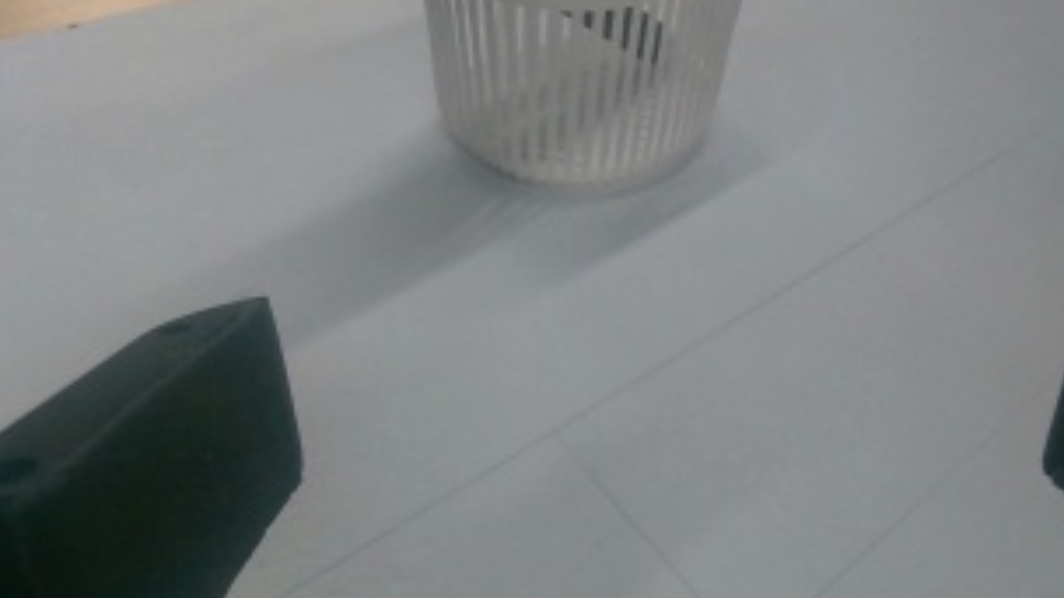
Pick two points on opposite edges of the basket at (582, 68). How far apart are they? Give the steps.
Actual size: about 11.3 cm
Edges: (435, 82), (719, 82)
Size in the image = 719 - 435 = 284 px
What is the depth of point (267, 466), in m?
0.081
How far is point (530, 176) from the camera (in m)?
0.308
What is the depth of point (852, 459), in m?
0.258
